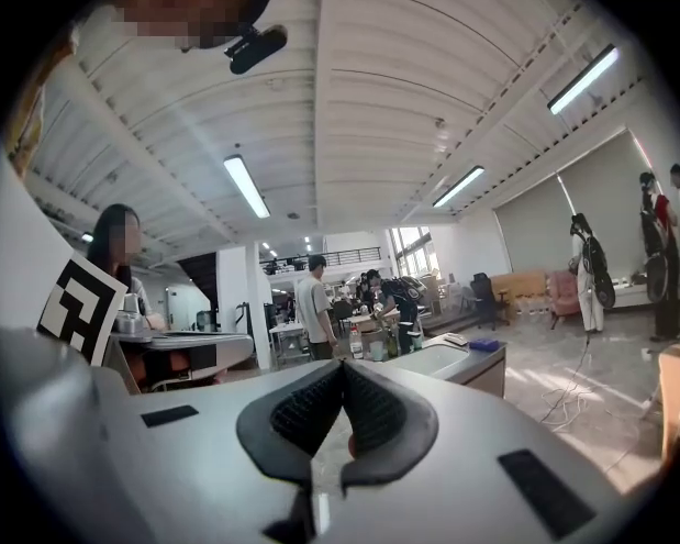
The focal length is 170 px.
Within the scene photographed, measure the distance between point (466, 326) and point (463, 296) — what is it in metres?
1.161

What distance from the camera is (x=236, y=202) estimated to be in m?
2.694

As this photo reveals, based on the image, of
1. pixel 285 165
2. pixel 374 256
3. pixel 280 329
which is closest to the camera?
pixel 285 165

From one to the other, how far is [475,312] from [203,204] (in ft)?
22.819

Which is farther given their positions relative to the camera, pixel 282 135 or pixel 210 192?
pixel 210 192

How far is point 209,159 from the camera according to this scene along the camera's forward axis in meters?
1.643

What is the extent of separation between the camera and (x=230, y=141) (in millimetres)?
1506

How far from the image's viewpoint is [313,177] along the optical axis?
2.526 m

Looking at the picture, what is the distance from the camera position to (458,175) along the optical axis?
106.63 inches

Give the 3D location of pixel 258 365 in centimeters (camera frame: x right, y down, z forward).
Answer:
(-192.6, 219.5, 338.7)

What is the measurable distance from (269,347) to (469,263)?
5.941 m

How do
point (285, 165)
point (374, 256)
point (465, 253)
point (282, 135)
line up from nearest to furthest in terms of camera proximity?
point (282, 135), point (285, 165), point (465, 253), point (374, 256)

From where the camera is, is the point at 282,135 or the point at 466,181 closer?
the point at 282,135

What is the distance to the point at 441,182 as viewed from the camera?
2.703 metres

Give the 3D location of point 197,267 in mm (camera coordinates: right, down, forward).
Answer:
(-4202, -149, 4031)

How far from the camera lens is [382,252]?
5.684 m

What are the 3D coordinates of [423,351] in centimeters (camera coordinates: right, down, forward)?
(57.4, 54.3, 100.4)

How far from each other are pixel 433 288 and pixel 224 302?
607.2cm

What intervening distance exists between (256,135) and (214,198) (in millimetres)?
1492

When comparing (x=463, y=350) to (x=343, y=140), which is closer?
(x=463, y=350)

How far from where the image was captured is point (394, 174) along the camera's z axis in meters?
2.689

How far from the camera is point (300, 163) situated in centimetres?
217.0

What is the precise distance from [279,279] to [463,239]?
6048 millimetres
